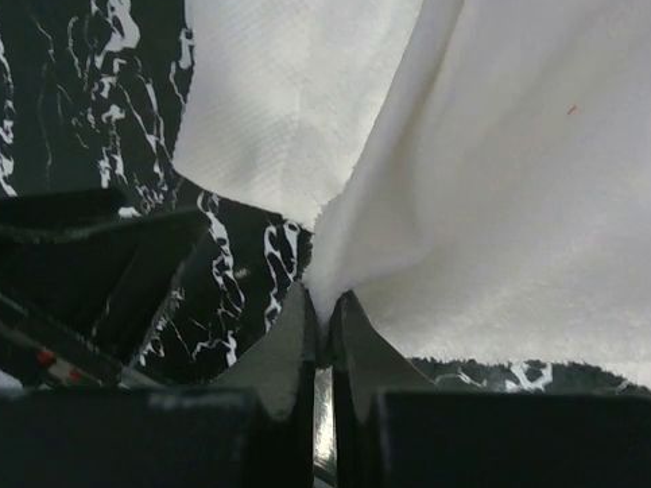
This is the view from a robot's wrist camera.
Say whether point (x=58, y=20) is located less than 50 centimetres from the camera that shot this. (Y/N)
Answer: Y.
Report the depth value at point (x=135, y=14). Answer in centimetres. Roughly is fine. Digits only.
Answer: 32
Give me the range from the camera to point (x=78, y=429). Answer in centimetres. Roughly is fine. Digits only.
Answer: 3
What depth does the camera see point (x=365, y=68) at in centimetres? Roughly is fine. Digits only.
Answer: 26
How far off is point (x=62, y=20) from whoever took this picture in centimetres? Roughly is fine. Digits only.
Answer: 35
